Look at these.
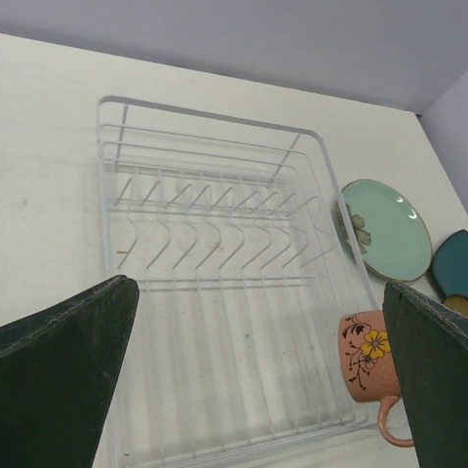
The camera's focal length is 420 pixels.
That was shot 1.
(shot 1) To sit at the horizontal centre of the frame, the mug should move left.
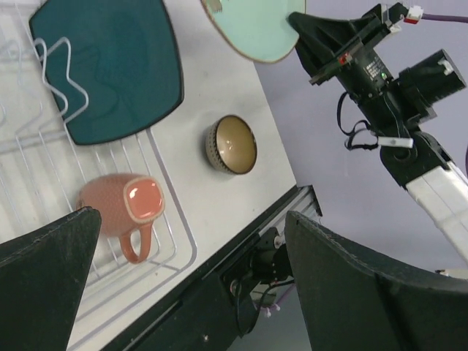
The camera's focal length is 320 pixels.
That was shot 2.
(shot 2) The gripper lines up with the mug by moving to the left.
